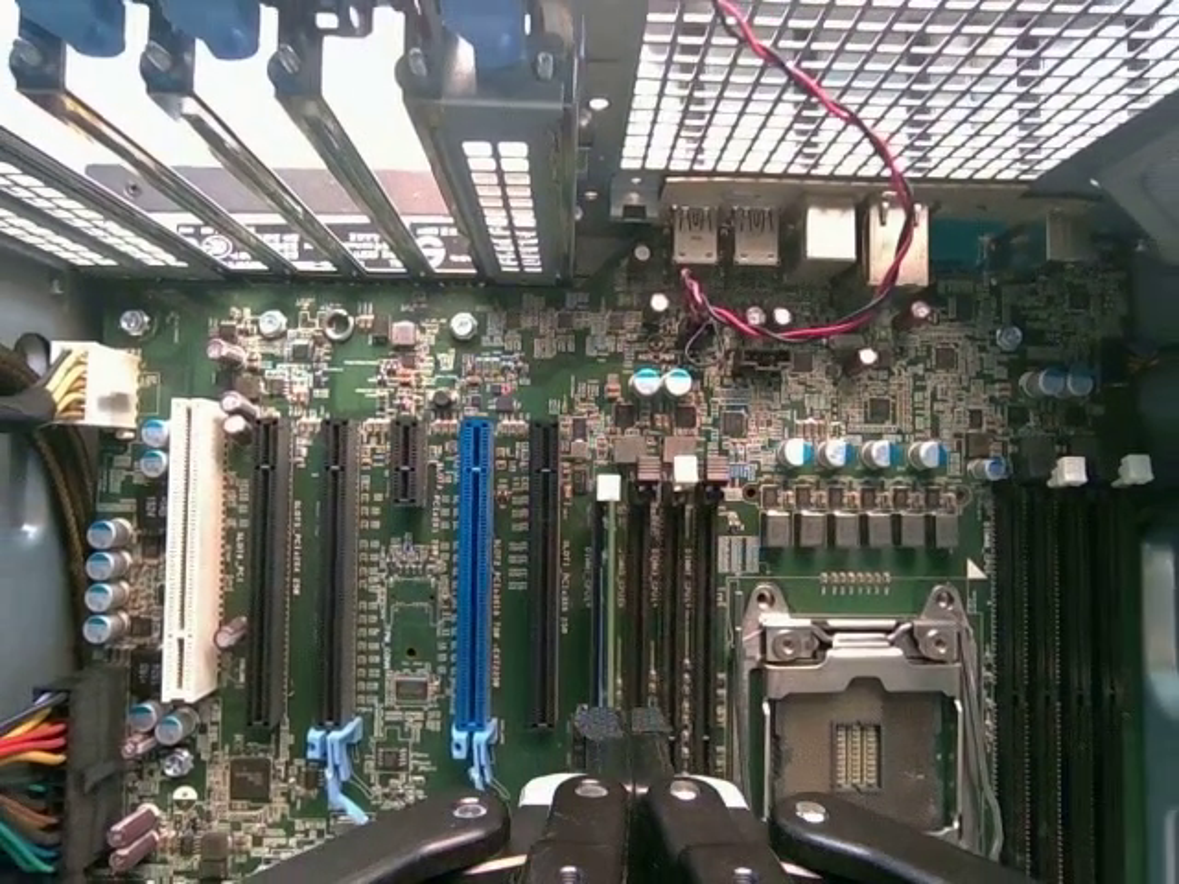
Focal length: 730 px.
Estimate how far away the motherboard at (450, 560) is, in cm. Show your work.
Actual span ≈ 27.6 cm
Edges: (94, 571), (1010, 545)
Span in pixels = √((1010 - 94)² + (571 - 545)²) = 916 px
Depth = focal length × actual span / span in pixels = 730 × 27.6 / 916 = 22.0 cm
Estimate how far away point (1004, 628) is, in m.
0.22
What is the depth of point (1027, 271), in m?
0.22
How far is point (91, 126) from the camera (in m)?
0.13
